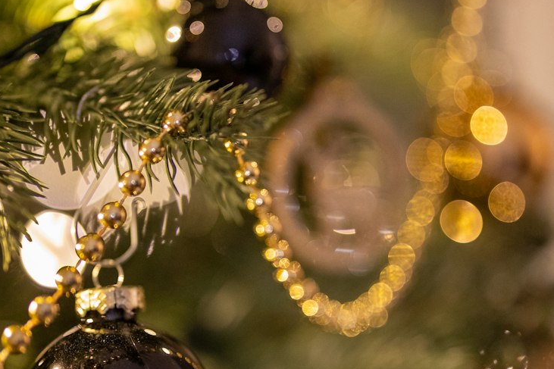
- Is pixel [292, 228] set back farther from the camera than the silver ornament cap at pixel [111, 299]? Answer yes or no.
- yes
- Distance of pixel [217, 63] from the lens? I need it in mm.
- about 335mm
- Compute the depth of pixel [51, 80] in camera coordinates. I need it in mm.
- about 316mm
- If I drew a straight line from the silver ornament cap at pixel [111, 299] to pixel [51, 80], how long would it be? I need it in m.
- about 0.077m
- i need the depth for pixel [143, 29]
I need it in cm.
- about 39.8cm
